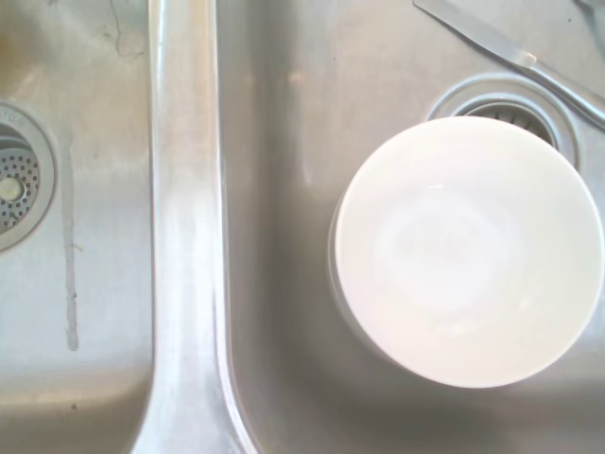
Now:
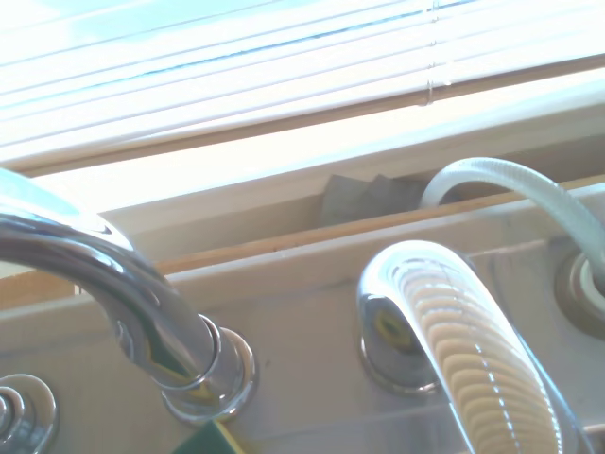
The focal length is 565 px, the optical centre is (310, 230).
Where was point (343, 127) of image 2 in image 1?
out of view
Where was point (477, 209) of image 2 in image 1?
out of view
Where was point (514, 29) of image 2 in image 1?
out of view
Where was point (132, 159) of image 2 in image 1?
out of view
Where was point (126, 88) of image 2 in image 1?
out of view
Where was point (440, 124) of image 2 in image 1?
out of view
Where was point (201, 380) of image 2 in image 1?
out of view
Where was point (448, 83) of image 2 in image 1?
out of view
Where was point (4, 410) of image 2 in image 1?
out of view
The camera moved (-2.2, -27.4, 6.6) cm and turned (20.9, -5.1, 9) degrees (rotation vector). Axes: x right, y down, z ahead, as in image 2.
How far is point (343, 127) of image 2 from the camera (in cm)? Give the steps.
In image 1: out of view, so can't triangulate
Estimated depth ≈ 42.9 cm
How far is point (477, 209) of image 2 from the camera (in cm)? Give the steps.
In image 1: out of view, so can't triangulate
Estimated depth ≈ 30.7 cm
